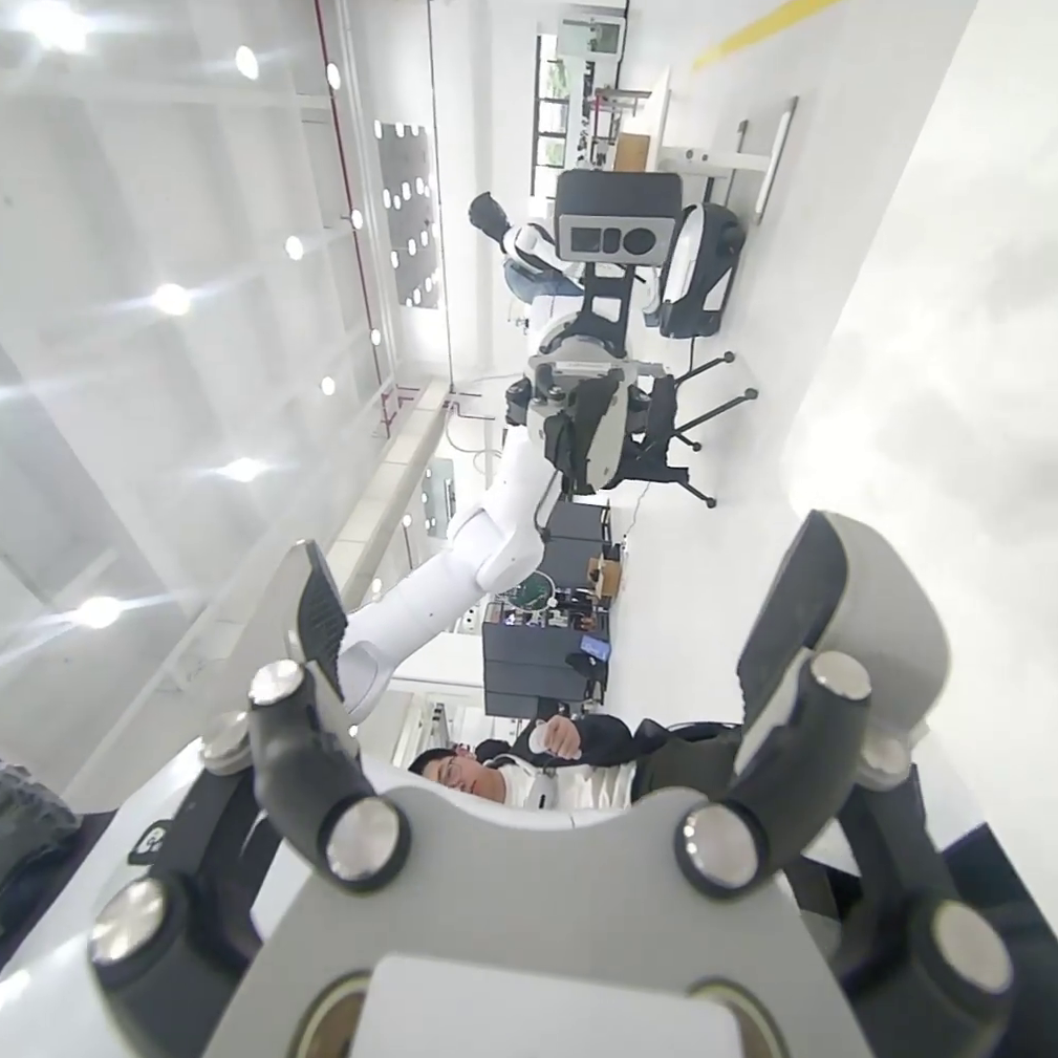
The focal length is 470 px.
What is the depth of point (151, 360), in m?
3.733
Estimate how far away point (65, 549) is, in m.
3.397
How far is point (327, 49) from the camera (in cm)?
509.7
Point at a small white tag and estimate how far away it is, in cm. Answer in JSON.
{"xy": [444, 1029], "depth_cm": 4.6}
